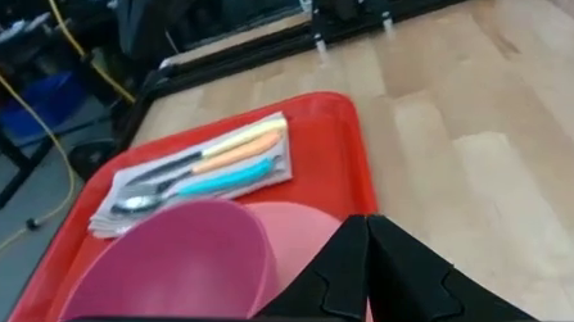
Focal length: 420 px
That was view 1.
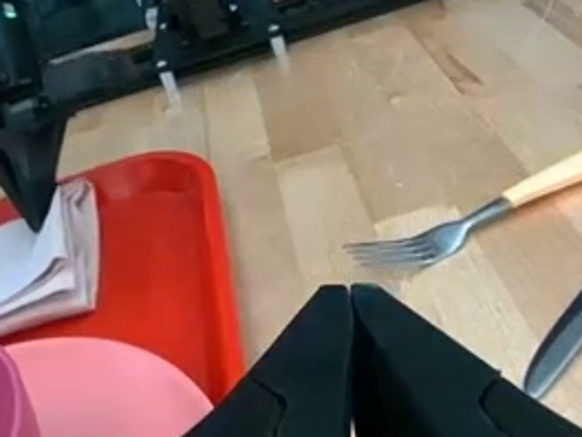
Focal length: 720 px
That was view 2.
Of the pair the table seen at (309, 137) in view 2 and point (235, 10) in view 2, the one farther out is point (235, 10) in view 2.
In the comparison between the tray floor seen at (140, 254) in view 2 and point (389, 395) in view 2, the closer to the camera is point (389, 395) in view 2.
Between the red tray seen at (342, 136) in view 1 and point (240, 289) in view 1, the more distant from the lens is the red tray seen at (342, 136) in view 1.
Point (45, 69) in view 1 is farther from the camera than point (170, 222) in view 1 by 281.9 centimeters.
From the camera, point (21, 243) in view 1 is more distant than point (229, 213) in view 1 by 182.4 centimeters.
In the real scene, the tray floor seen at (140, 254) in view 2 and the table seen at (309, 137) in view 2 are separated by 15.0 centimeters, point to point.
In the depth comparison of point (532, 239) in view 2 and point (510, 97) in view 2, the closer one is point (532, 239) in view 2.
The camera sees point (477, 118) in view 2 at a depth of 47.7 centimeters.
